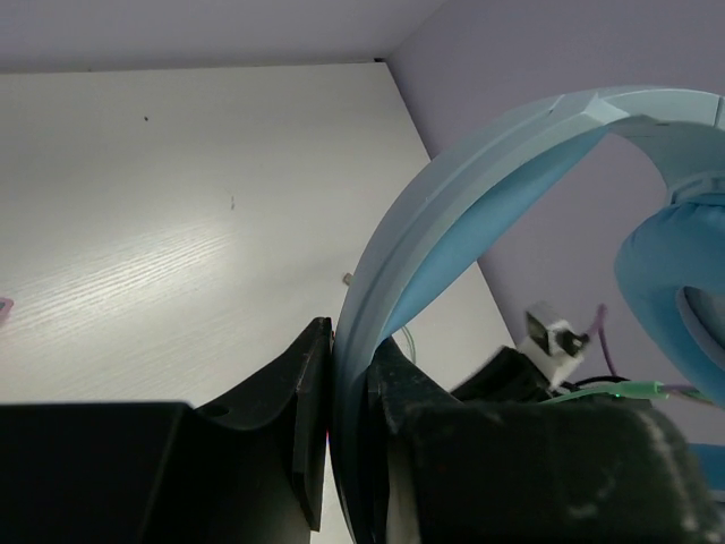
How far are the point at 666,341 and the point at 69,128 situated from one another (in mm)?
558

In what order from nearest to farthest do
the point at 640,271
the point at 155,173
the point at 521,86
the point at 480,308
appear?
the point at 640,271 < the point at 155,173 < the point at 521,86 < the point at 480,308

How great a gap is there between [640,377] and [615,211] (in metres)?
0.301

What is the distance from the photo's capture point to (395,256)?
4.23 inches

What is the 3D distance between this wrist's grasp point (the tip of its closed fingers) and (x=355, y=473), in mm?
51

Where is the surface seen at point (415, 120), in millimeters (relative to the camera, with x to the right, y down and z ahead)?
(99, -314, 882)

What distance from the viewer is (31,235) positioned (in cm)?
42.2

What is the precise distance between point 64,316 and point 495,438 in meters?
0.493

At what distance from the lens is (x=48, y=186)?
442 millimetres

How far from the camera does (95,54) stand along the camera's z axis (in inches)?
18.82

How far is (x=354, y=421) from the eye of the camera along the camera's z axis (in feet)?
0.356

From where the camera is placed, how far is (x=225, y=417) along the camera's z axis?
0.069 meters

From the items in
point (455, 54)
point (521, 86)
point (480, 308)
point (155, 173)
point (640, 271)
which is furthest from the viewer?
point (480, 308)

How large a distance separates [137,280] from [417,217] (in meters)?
0.450

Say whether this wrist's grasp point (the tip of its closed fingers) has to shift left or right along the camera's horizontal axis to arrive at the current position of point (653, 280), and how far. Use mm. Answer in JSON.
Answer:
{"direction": "right", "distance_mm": 110}

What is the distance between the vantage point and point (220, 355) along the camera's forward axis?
0.512m

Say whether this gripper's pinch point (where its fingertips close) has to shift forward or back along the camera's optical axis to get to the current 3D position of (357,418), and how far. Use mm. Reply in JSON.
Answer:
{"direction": "back", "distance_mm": 41}

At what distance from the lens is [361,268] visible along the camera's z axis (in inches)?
4.66

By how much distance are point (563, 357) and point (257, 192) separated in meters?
0.428

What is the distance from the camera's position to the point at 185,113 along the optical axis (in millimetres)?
562

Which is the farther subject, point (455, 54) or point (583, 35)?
point (455, 54)

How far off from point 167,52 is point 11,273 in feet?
1.021

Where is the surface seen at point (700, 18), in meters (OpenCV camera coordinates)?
(0.428, -0.332, 0.563)

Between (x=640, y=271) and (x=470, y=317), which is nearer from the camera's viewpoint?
(x=640, y=271)

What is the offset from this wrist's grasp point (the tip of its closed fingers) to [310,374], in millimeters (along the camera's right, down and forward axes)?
(-6, 5, -53)

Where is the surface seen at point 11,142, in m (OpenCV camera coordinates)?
(-0.348, -0.134, 0.431)

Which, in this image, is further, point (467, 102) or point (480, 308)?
point (480, 308)
